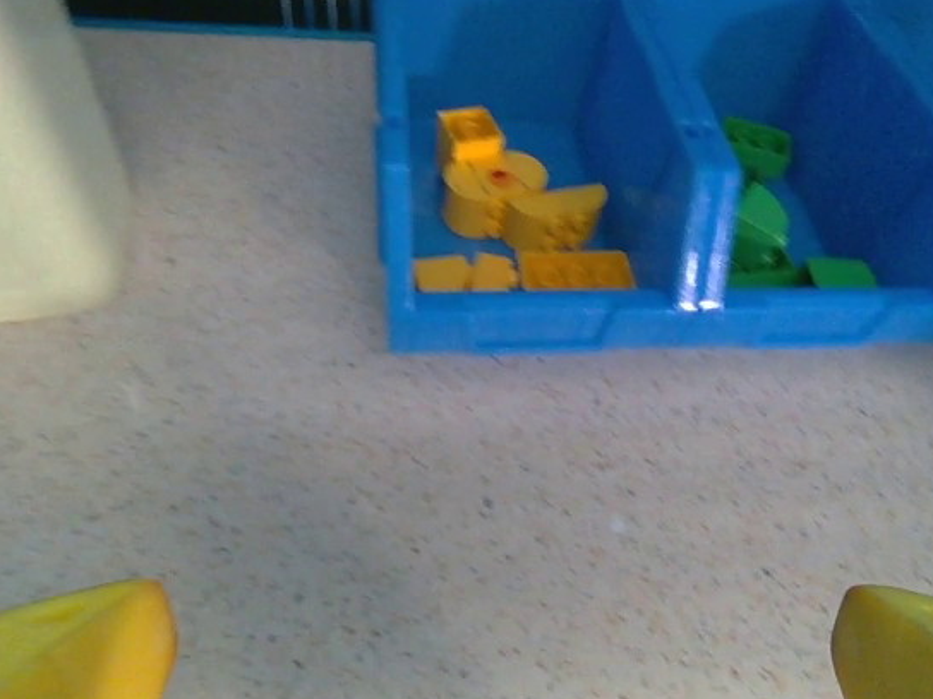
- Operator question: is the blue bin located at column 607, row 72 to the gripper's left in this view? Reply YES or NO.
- NO
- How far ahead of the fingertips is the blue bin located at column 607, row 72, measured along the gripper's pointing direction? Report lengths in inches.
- approx. 15.4 inches
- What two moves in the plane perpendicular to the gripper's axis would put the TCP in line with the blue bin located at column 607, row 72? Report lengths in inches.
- right: 2.5 inches, up: 2.1 inches
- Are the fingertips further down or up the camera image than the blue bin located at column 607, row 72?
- down
